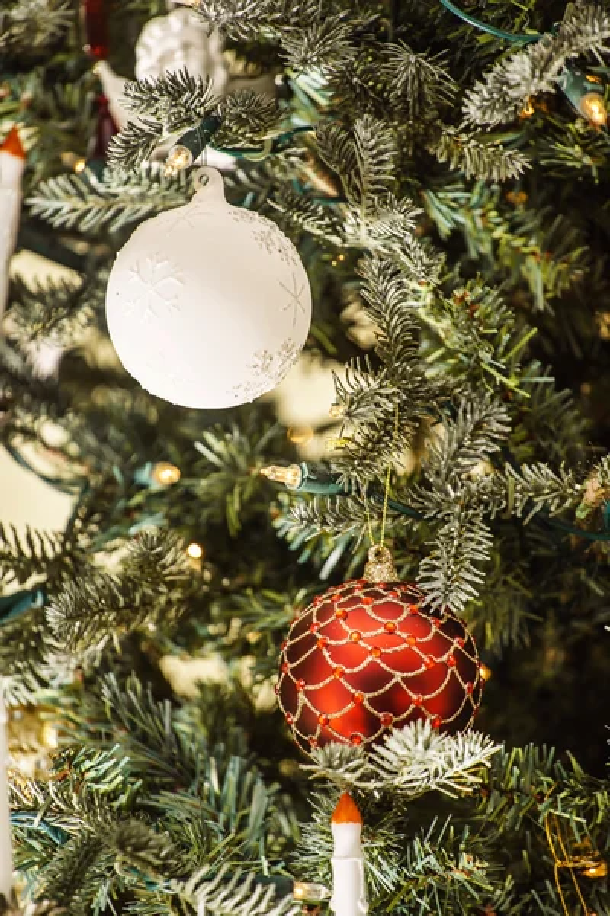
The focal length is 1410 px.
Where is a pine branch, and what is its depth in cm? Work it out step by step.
Position in the image: (409, 762)
Edges: (304, 768), (490, 759)
Apparent size = sqrt((490 - 304)**2 + (768 - 759)**2) = 186 px
True size ~ 6.8 cm
Distance = focal length * true size / apparent size = 1410 * 6.8 / 186 = 51.5 cm
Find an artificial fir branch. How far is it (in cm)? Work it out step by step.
Position in the image: (107, 197)
Edges: (31, 206), (189, 188)
Apparent size = sqrt((189 - 31)**2 + (206 - 188)**2) = 159 px
True size ~ 7.5 cm
Distance = focal length * true size / apparent size = 1410 * 7.5 / 159 = 66.5 cm
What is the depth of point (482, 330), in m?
0.602
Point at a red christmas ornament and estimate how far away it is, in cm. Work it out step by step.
Position in the image: (375, 663)
Edges: (279, 674), (476, 651)
Apparent size = sqrt((476 - 279)**2 + (674 - 651)**2) = 198 px
True size ~ 7.5 cm
Distance = focal length * true size / apparent size = 1410 * 7.5 / 198 = 53.4 cm
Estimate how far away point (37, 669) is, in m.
0.669
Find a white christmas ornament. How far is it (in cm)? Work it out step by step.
Position in the image: (208, 303)
Edges: (208, 168), (208, 406)
Apparent size = 406 - 168 = 238 px
True size ~ 9.2 cm
Distance = focal length * true size / apparent size = 1410 * 9.2 / 238 = 54.5 cm
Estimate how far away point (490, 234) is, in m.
0.649
